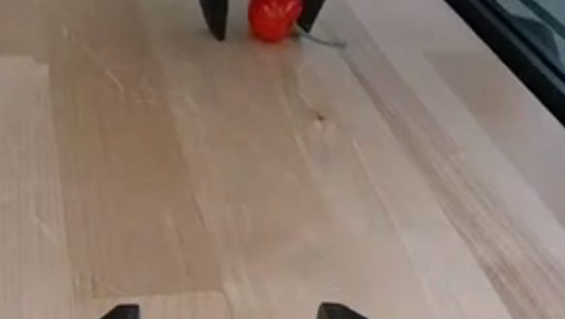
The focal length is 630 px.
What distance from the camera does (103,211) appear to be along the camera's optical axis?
20.2 centimetres

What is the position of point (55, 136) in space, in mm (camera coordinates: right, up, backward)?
(-84, 9, -225)

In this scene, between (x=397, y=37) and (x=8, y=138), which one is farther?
(x=397, y=37)

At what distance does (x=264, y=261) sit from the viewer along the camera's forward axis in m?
0.206

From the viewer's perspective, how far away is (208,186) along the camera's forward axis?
0.226 m

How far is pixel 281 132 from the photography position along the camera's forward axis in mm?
263

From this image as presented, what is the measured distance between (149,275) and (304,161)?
8.7cm

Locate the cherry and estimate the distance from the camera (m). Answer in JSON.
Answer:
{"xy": [271, 12], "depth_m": 0.306}

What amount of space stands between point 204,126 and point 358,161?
0.207 feet

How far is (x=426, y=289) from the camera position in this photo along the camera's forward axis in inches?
8.54

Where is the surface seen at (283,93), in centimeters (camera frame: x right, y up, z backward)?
(-0.1, 2.8, -28.5)

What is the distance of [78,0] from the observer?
302 mm

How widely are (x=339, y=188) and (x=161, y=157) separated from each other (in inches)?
2.68

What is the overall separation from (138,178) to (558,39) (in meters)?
2.373

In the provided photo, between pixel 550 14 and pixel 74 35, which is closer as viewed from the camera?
pixel 74 35

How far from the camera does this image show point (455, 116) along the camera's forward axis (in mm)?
306

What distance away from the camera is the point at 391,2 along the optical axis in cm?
38.4

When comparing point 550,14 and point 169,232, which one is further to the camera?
point 550,14
